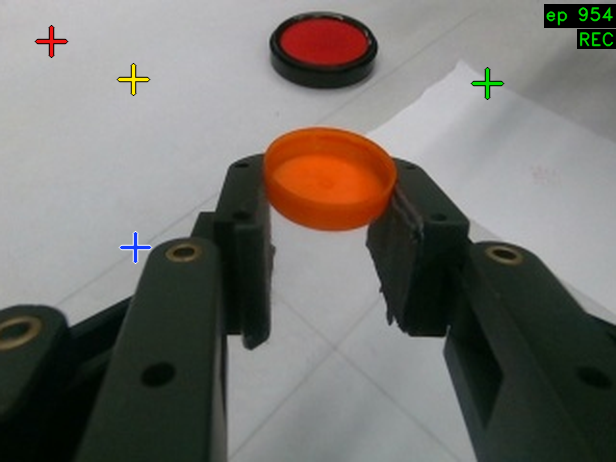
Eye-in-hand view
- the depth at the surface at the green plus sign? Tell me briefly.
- Somewhere near 0.269 metres.
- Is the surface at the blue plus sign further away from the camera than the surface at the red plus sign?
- No.
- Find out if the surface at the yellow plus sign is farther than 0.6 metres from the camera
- No.
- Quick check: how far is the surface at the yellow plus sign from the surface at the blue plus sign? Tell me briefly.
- Roughly 0.127 metres.
